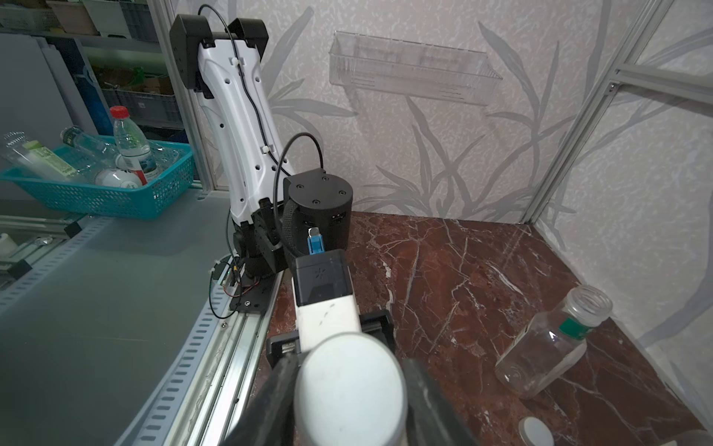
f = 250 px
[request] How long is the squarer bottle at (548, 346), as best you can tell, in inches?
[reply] It comes to about 8 inches.
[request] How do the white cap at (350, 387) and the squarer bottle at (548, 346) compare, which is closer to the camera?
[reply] It looks like the white cap is nearer.
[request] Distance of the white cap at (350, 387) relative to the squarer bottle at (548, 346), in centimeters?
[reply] roughly 39 centimeters
